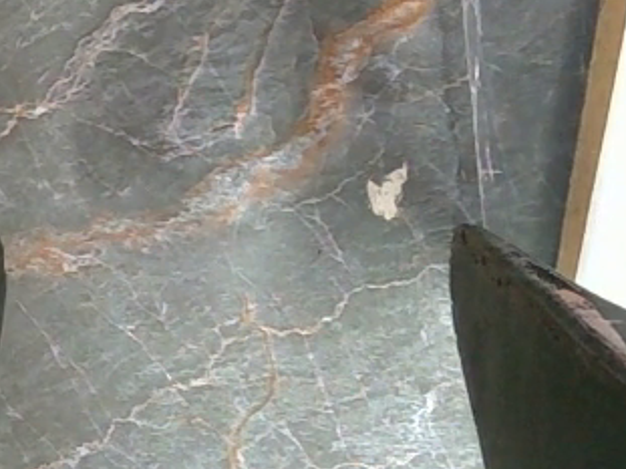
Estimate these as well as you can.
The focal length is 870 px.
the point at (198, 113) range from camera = 15.7 centimetres
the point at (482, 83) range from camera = 14.1 centimetres
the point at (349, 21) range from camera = 14.3 centimetres
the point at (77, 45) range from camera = 15.8 centimetres
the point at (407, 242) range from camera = 15.8 centimetres
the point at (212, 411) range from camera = 18.7 centimetres
